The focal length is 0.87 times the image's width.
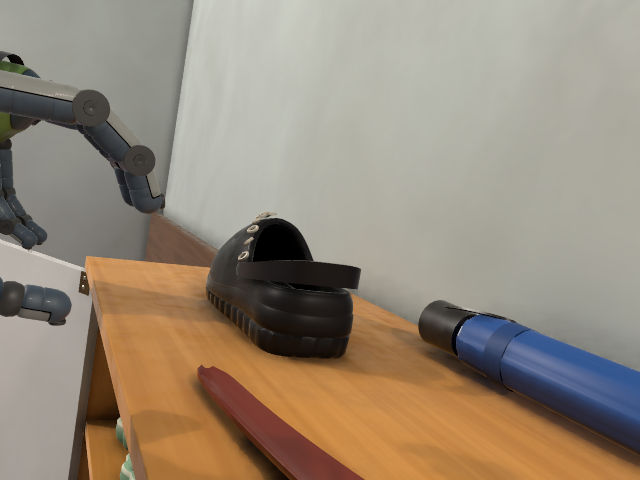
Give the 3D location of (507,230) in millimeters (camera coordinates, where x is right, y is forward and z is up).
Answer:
(186, 556, 9)

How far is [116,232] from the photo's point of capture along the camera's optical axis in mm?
2167

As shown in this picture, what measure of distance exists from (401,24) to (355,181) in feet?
0.754

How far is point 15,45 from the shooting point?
1936 millimetres

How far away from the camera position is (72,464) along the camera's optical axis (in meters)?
0.725

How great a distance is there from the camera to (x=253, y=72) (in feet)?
4.490

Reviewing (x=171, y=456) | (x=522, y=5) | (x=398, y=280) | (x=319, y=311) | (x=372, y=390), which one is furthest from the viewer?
(x=398, y=280)

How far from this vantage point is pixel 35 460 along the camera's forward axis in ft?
2.496

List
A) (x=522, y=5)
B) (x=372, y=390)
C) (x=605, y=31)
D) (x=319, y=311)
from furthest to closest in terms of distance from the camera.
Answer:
(x=522, y=5), (x=605, y=31), (x=319, y=311), (x=372, y=390)

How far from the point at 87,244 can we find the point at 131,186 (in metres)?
1.998

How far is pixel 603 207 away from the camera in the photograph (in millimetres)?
462

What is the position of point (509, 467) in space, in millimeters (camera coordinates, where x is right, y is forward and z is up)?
(103, 304, -124)

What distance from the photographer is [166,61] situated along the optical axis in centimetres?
215.2

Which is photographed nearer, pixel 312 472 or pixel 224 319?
pixel 312 472

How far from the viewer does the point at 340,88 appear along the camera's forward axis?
928 mm

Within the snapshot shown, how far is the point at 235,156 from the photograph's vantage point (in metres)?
1.424

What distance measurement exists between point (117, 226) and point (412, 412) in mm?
1998

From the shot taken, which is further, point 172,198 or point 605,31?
point 172,198

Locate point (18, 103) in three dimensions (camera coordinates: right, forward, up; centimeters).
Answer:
(-13.7, 25.3, 6.2)

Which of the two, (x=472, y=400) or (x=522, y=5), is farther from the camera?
(x=522, y=5)

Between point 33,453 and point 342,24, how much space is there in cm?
80.7

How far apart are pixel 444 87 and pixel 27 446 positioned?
0.732 meters

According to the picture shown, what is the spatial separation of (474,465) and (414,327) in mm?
324
